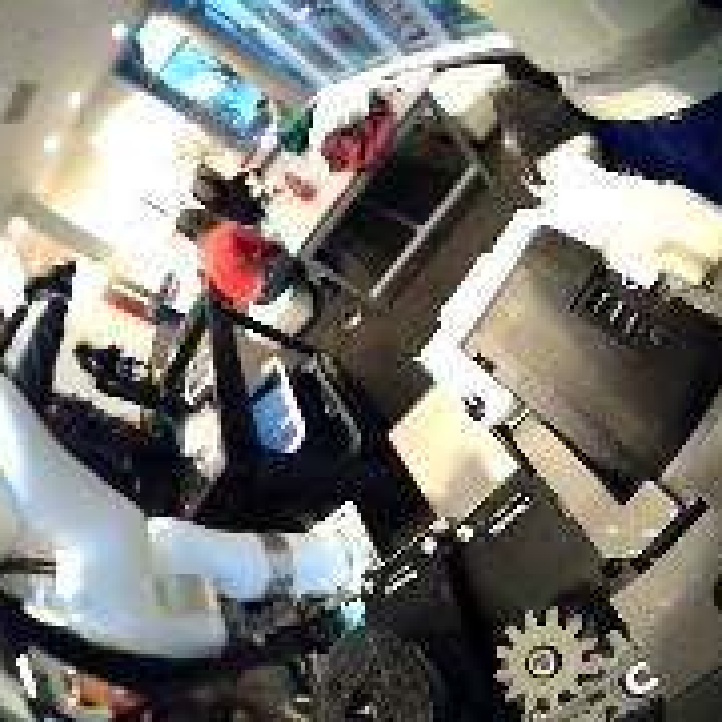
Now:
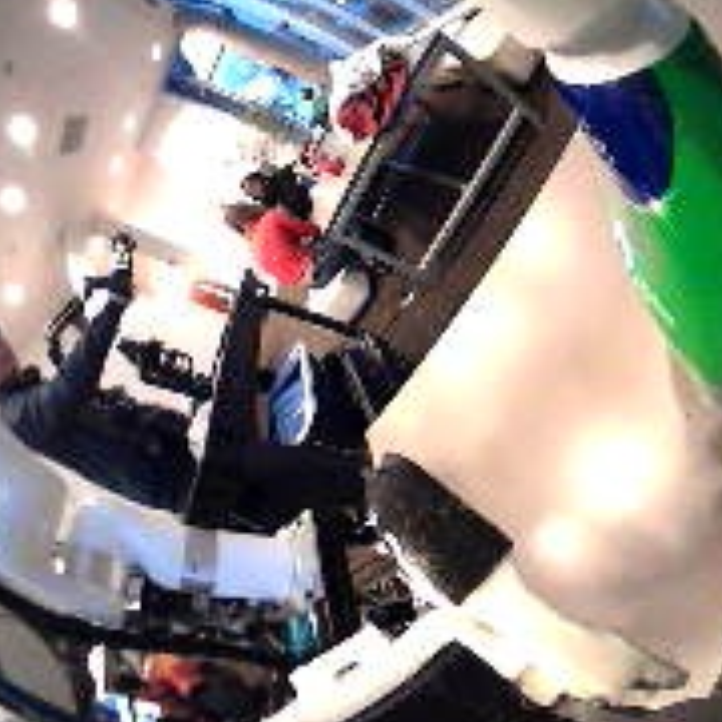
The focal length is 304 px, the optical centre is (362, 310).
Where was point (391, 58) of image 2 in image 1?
[377, 102]
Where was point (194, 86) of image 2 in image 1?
[143, 73]
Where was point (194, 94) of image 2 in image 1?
[142, 81]
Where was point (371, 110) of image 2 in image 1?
[355, 148]
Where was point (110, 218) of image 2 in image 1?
[35, 199]
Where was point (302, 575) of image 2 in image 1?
[359, 559]
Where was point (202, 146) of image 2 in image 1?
[140, 137]
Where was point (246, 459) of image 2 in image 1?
[258, 467]
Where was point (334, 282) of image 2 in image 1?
[281, 299]
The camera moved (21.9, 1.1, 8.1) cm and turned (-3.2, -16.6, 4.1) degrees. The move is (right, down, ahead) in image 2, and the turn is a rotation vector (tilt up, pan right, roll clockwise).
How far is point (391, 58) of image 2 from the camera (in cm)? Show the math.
In image 1: (377, 102)
Lens distortion: too large to triangulate
Depth ~ 106.1 cm
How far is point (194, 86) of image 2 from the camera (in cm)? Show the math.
In image 1: (143, 73)
Lens distortion: too large to triangulate
Depth ~ 427.8 cm
